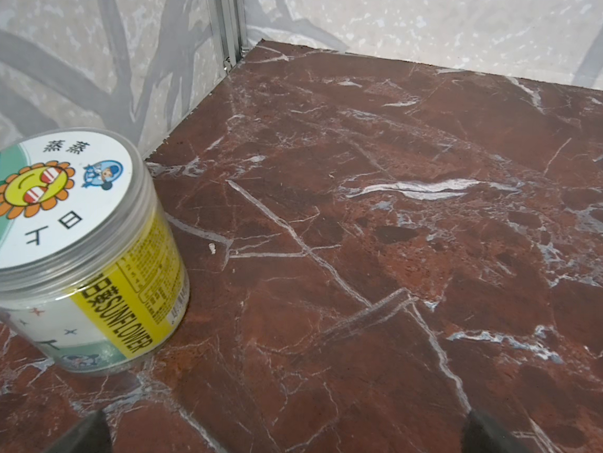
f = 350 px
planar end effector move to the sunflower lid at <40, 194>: left 0.098 meters; up 0.036 meters
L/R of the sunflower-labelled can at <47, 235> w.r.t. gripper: left
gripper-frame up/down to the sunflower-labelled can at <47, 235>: up 0.028 meters
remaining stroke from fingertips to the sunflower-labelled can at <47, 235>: 0.052 meters
